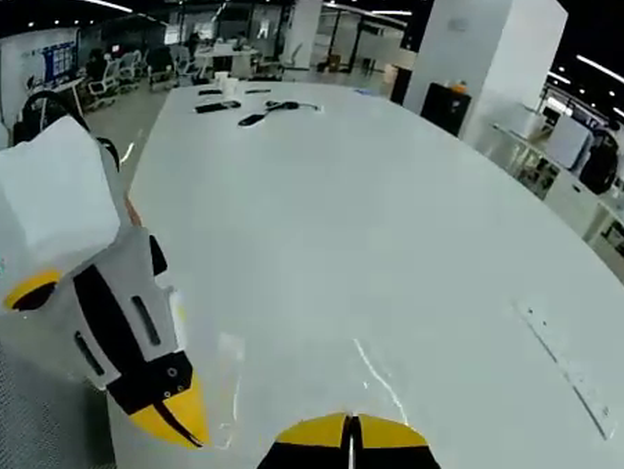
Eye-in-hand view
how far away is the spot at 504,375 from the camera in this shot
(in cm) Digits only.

28.7

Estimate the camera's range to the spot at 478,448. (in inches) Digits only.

8.3

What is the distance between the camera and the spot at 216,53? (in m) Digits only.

3.935

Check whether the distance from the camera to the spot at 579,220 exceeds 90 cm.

yes

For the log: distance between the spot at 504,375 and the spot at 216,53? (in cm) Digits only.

517.4

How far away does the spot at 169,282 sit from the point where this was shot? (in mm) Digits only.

346

